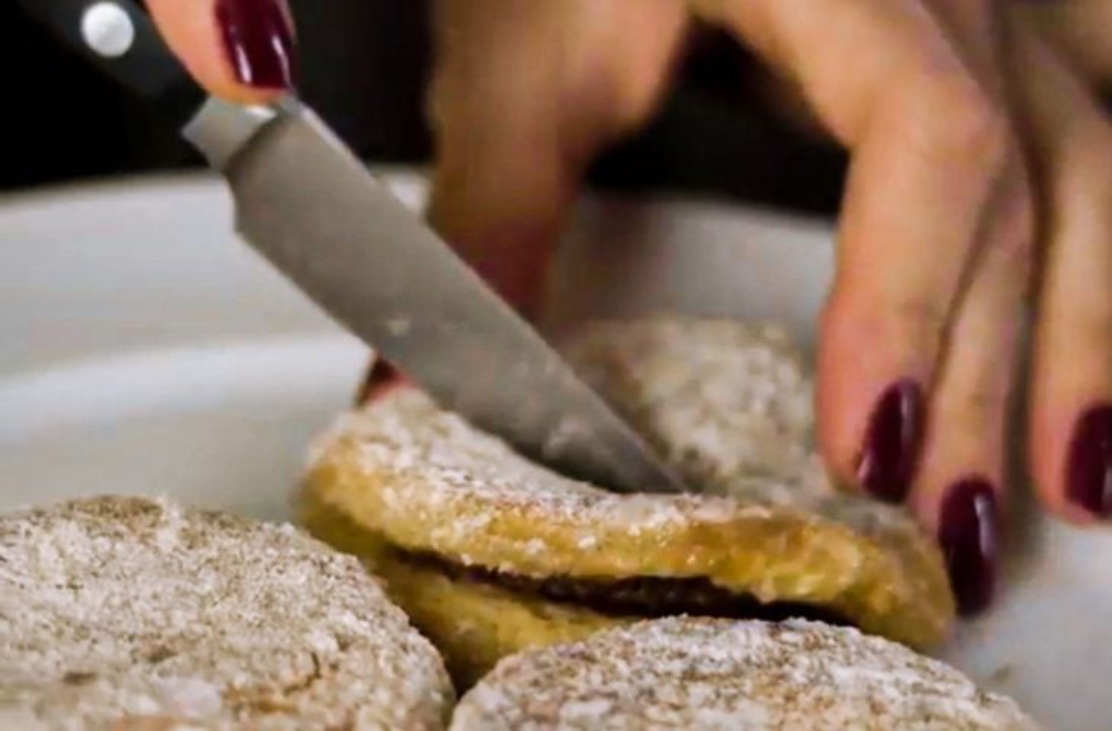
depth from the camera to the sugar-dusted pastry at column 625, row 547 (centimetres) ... 26.3
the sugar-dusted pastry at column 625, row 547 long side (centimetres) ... 6.3
